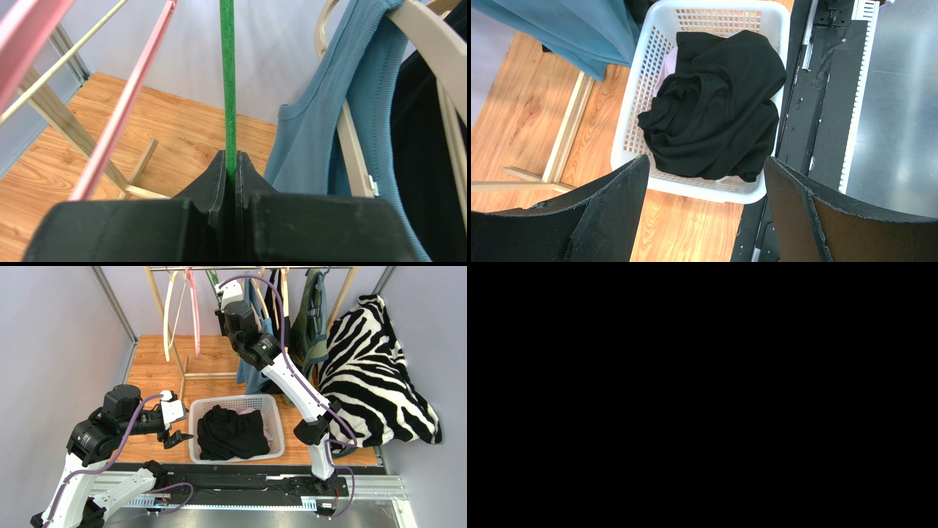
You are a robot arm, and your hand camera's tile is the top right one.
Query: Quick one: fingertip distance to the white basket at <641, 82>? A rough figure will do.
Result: around 34cm
